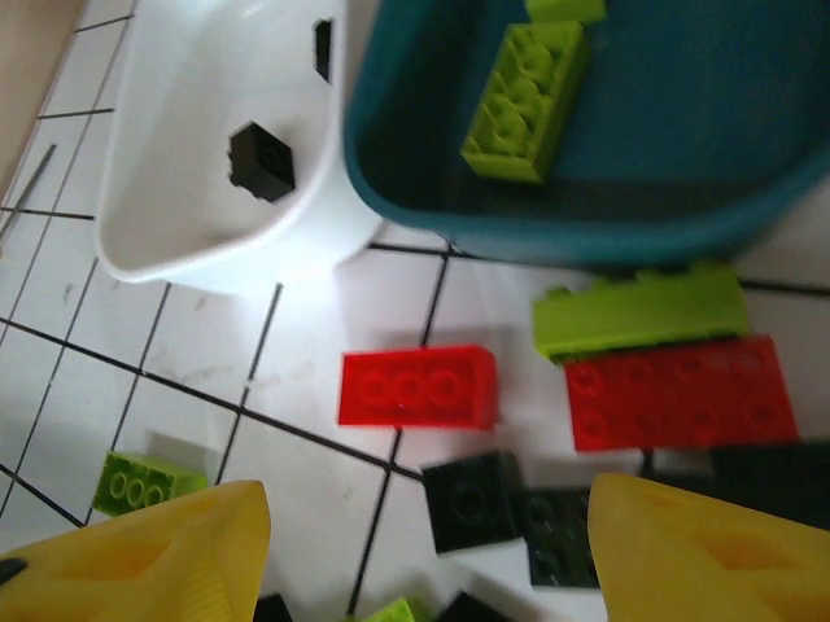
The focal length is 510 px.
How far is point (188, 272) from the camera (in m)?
0.235
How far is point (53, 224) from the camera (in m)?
0.439
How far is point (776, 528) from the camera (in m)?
0.068
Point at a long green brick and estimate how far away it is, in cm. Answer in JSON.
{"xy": [652, 310], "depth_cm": 16.1}
